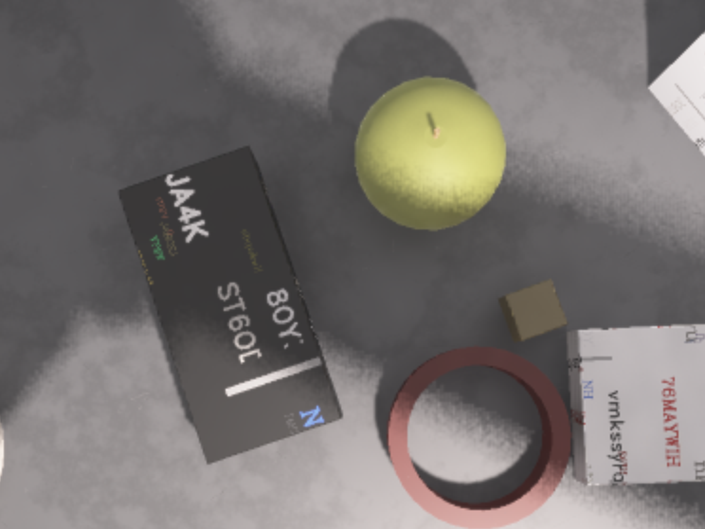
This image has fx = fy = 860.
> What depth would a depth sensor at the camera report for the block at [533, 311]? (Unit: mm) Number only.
455
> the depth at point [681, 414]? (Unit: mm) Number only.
447
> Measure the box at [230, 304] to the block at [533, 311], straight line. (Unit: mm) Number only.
159
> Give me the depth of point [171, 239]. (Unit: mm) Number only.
447
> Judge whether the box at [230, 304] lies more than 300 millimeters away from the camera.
Yes
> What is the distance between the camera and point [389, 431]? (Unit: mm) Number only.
450
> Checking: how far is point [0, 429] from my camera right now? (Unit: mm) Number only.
470
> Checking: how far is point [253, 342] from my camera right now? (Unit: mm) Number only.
440
